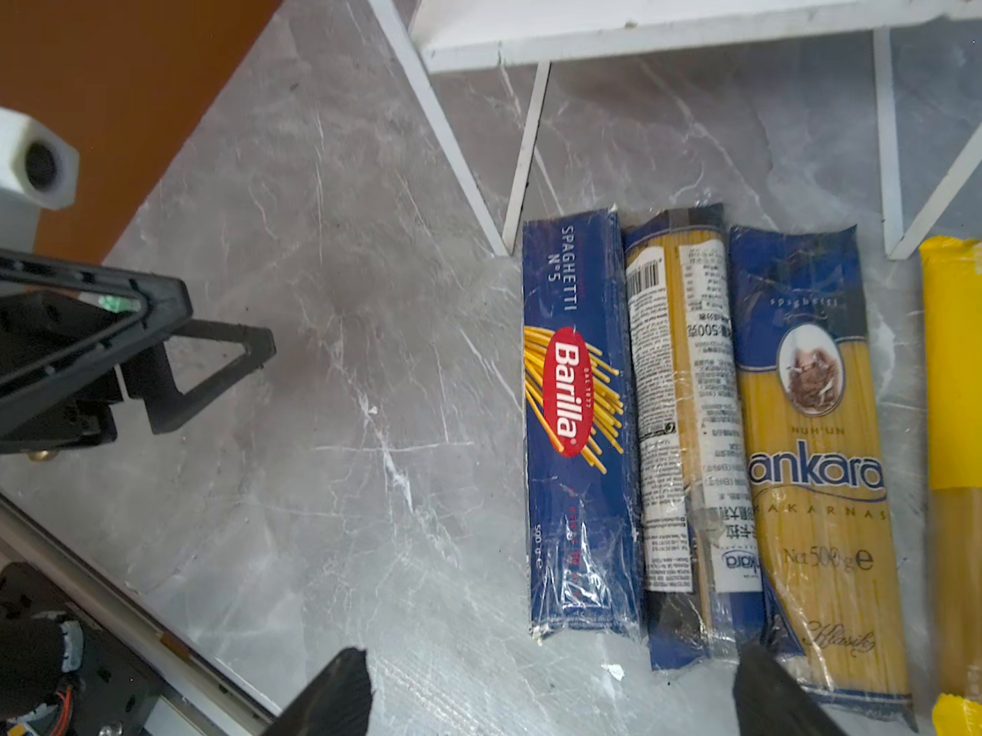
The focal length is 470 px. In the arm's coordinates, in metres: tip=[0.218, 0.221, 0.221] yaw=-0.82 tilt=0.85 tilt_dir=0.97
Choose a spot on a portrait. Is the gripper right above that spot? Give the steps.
Portrait: pixel (812, 371)
Going straight down, the gripper lands at: (630, 619)
Offset right in the picture ~ 0.114 m
Offset up in the picture ~ 0.128 m
Picture right, in the arm's axes = (cos(yaw), sin(yaw)) = (cos(-0.82), sin(-0.82)) = (0.682, -0.731)
Picture up, in the arm's axes = (-sin(yaw), cos(yaw)) = (0.731, 0.682)
Move = offset right * picture right + offset up * picture up = 0.114 * (0.682, -0.731) + 0.128 * (0.731, 0.682) = (0.171, 0.004) m
New position = tip + move = (0.218, 0.221) + (0.171, 0.004) = (0.389, 0.225) m
Length of the move = sqrt(0.171**2 + 0.004**2) = 0.171 m
Lined up (within 0.02 m)? 0.171 >= 0.02, so no
